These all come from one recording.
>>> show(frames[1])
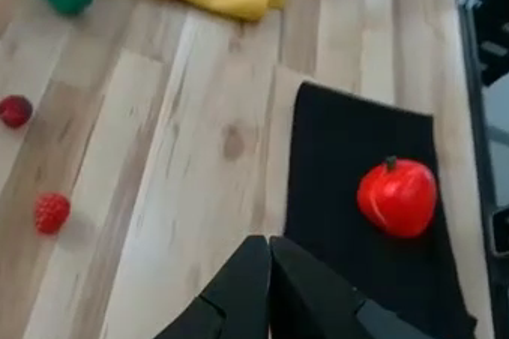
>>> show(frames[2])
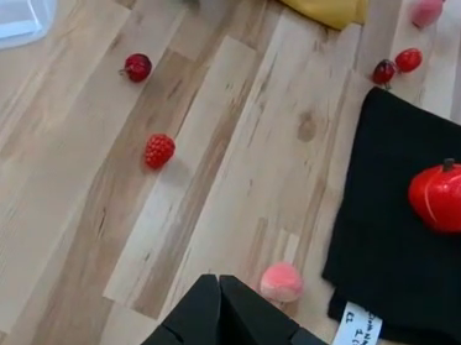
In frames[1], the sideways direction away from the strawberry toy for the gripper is right.
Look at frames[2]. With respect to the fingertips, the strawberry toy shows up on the left side of the frame.
